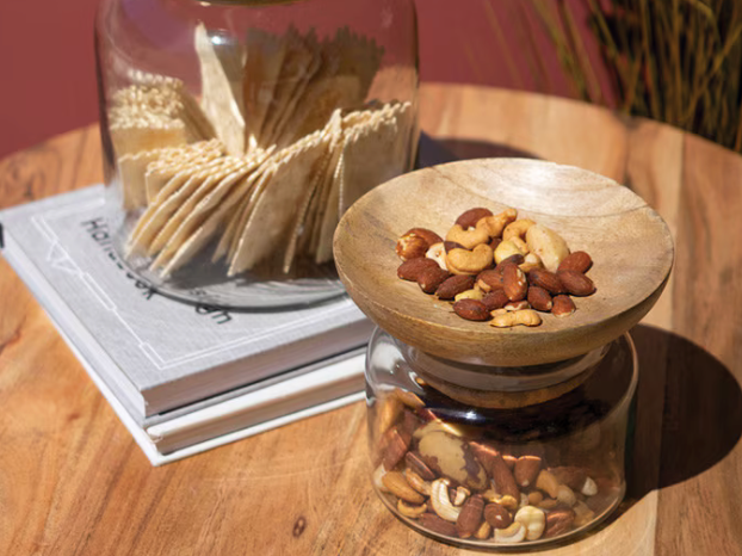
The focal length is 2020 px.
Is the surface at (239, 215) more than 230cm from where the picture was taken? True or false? false
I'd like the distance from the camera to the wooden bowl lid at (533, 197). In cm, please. approx. 98.4cm
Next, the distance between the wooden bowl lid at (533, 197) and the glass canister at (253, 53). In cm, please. approx. 16.1cm
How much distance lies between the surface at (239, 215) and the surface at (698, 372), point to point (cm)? approx. 24.9cm
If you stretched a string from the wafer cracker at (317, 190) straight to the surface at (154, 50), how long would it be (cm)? approx. 11.4cm
